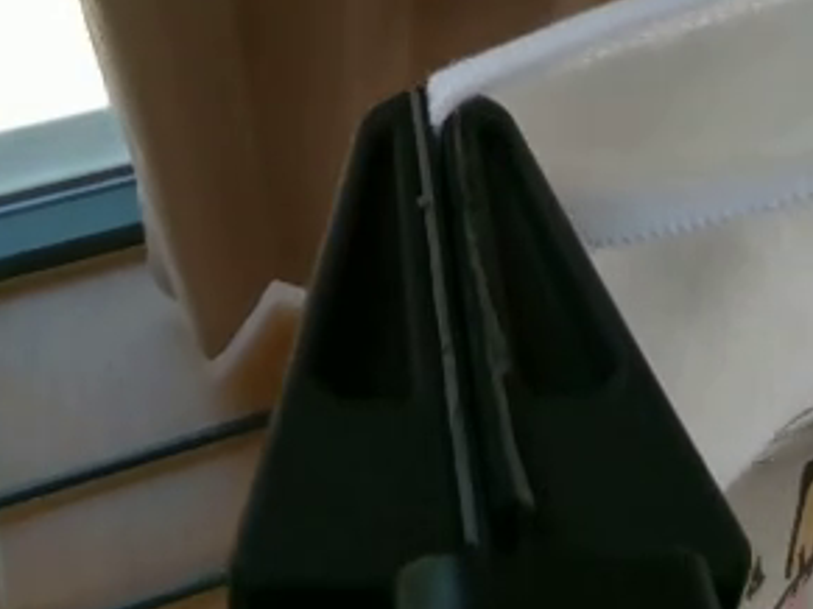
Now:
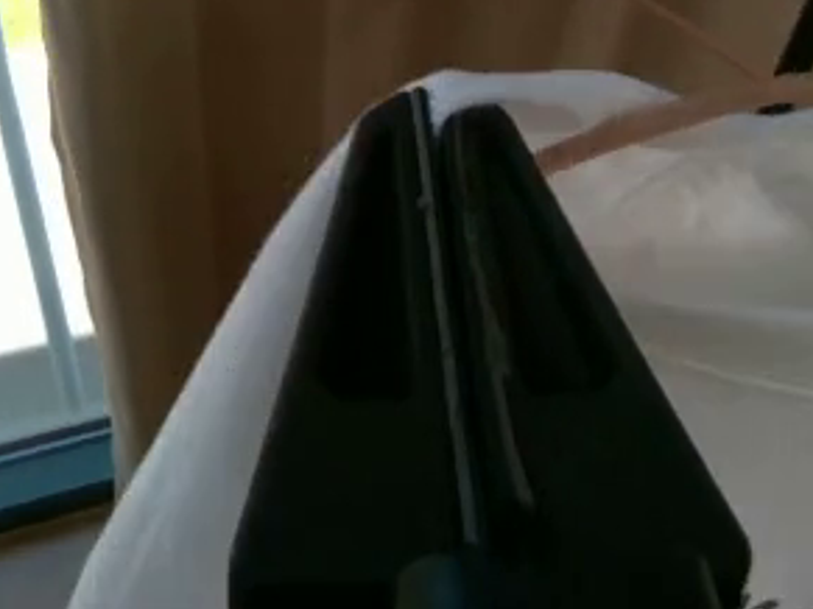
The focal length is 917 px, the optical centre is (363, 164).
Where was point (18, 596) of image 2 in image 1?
[64, 332]
